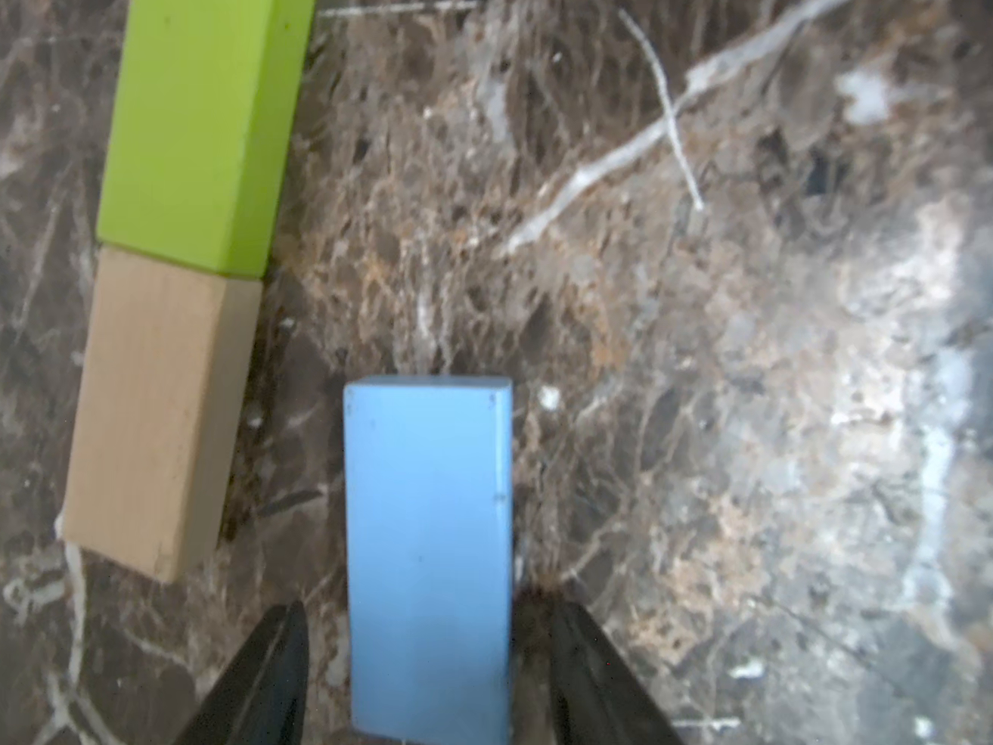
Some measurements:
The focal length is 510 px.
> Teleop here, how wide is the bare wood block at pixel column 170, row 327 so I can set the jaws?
3.2 centimeters
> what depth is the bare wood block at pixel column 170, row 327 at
9.8 centimeters.
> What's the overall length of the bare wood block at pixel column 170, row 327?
I'd put the bare wood block at pixel column 170, row 327 at 5.8 centimeters.
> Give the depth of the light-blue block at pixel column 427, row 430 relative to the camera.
Close to 8.6 centimeters.
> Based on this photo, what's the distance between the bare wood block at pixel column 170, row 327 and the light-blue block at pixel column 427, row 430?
It's about 5.4 centimeters.
